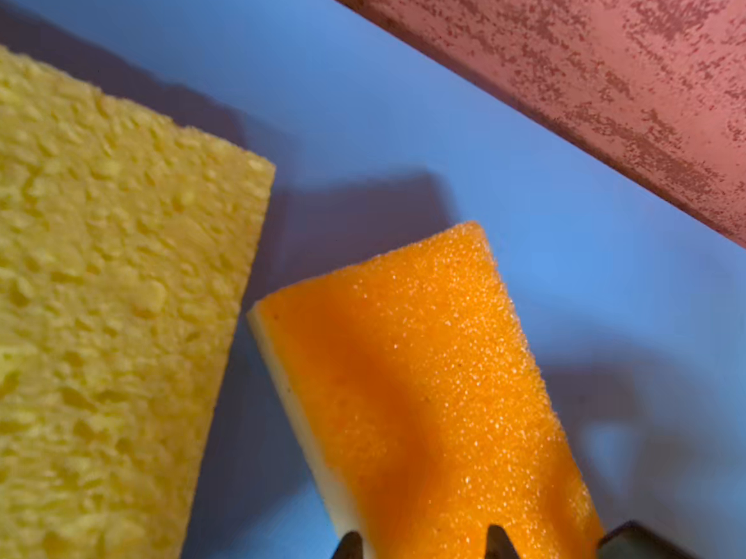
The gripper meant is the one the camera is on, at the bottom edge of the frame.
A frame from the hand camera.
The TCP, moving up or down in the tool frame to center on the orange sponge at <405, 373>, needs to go 2.4 centimetres up.
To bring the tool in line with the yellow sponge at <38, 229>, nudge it left.
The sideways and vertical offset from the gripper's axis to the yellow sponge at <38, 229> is 7.1 centimetres left and 6.4 centimetres up.
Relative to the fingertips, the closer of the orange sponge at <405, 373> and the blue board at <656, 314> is the orange sponge.
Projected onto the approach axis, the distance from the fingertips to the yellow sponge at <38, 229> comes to 1.5 centimetres.
